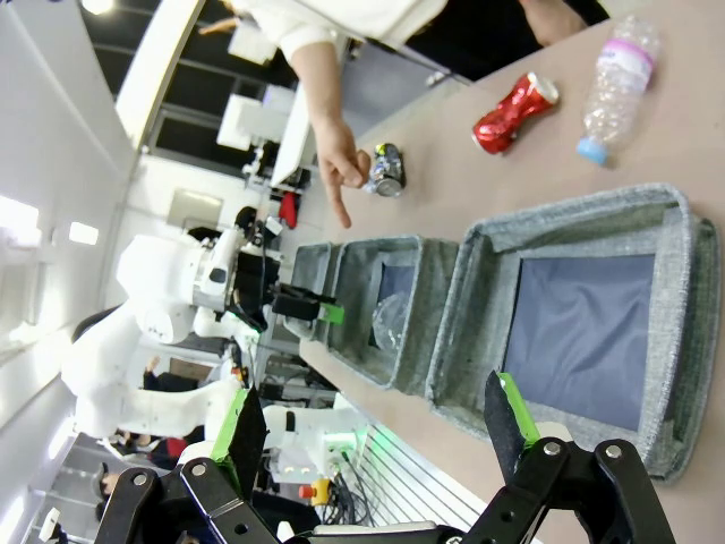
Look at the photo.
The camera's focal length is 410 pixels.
Q: What's nearer the camera in this picture, the dark can at column 386, row 170 or the surface at column 513, row 364? Answer in JSON.
A: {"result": "surface at column 513, row 364"}
Q: Depth order question: does the surface at column 338, row 260 come after the surface at column 474, row 197 going away from the camera? Answer in JSON.
A: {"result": true}
Q: whether the surface at column 613, row 262 is farther from the viewer than the surface at column 428, row 135
Answer in JSON.
A: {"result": false}
Q: distance the surface at column 338, row 260 and the dark can at column 386, row 170
Measure in centimeters. Answer in JSON.
A: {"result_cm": 20.2}
Q: How far away does the surface at column 358, row 94 sit from the point where this was shot (centimeters)? Answer in JSON.
A: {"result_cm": 377.8}
